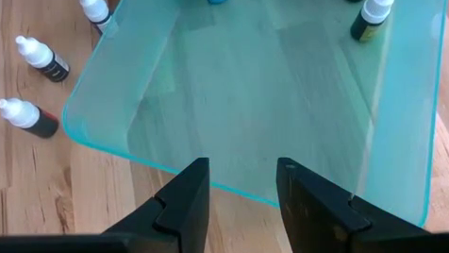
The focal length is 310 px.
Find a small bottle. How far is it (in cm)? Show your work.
Location: (41, 58)
Edges: (16, 37), (66, 78)
Apparent size = sqrt((66 - 16)**2 + (78 - 37)**2) = 65 px
Physical size ~ 4.7 cm
Distance from the camera = focal length * physical size / apparent size = 310 * 4.7 / 65 = 22.4 cm
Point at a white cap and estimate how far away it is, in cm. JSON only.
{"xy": [93, 4], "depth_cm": 22.6}
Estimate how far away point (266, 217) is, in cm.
20.5
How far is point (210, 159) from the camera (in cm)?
22.1
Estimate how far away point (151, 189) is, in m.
0.217
